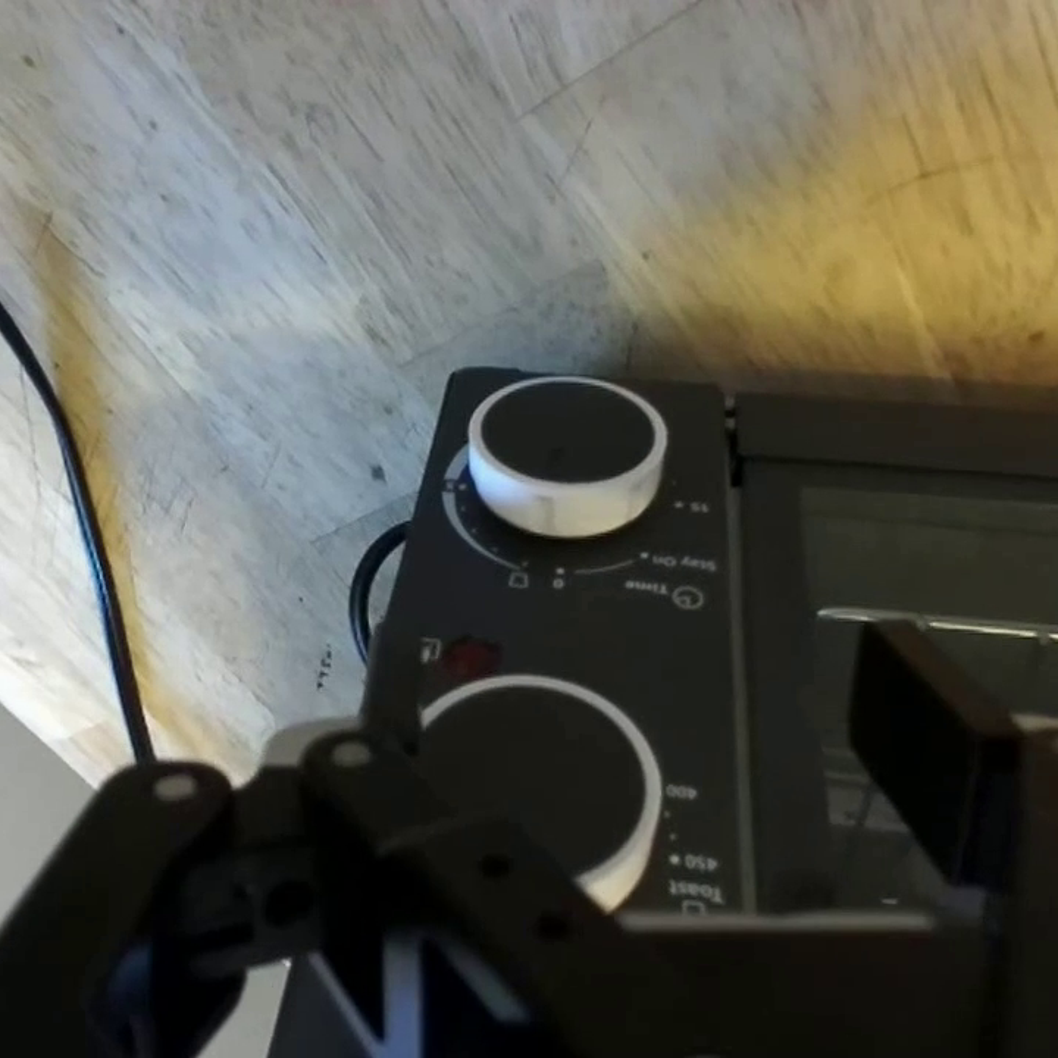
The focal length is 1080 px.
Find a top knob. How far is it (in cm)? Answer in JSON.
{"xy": [565, 431], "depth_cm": 23.0}
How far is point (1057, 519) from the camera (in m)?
0.232
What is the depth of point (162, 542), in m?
0.367
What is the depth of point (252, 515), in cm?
35.3
